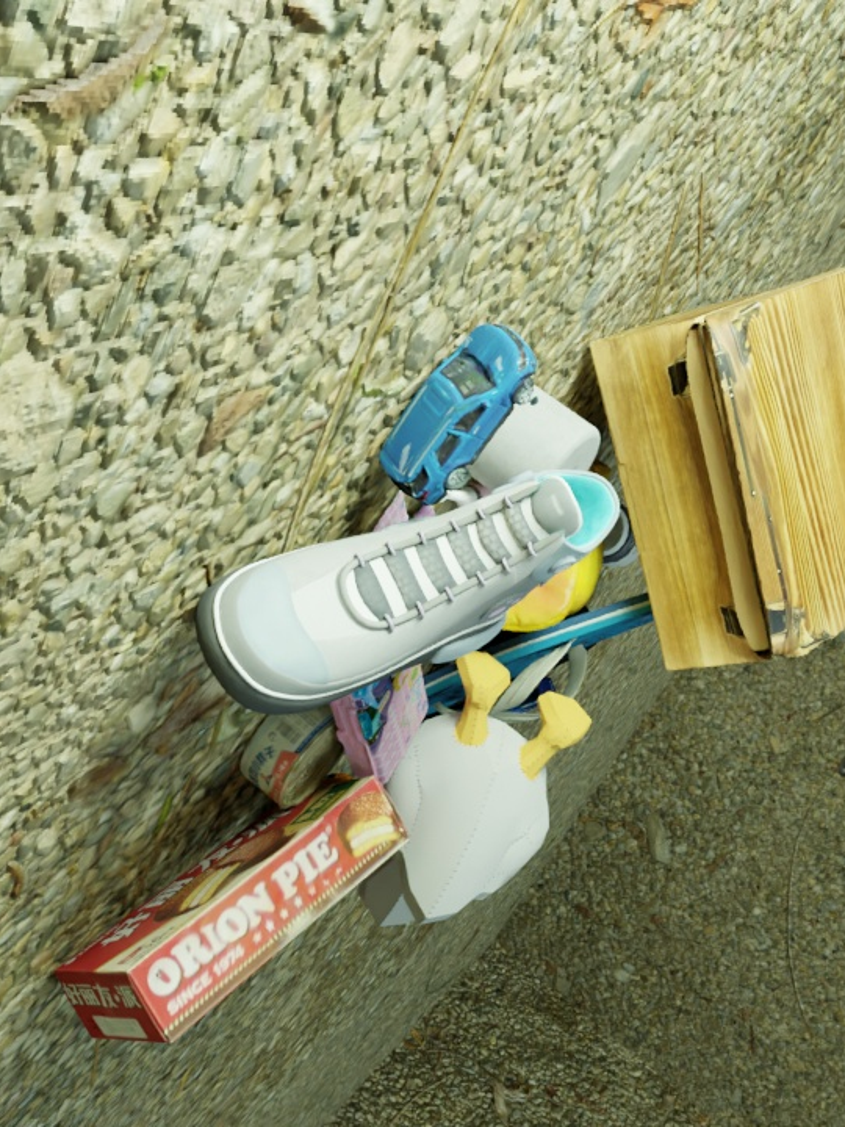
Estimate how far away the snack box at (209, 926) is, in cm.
101.8
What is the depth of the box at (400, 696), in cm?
102.7
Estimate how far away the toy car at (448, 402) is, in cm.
86.8
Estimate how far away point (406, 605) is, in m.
0.773
